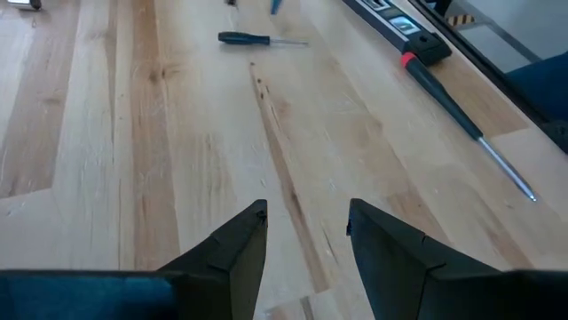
In image coordinates where x increases rightward, what sign, positive or negative, does the horizontal displacement from the red-collared screwdriver at [461, 116] to the dark screwdriver at [257, 39] have? negative
If the arm is centered on the dark screwdriver at [257, 39] and needs to be centered on the level at [400, 21], does it move right or left in the camera view? right
Would telling the robot to swing its gripper rightward in the camera frame send it away from it or toward it, with respect to the level at [400, 21]? toward it
Which side of the image, left or right, is farther from the red-collared screwdriver at [461, 116]? left
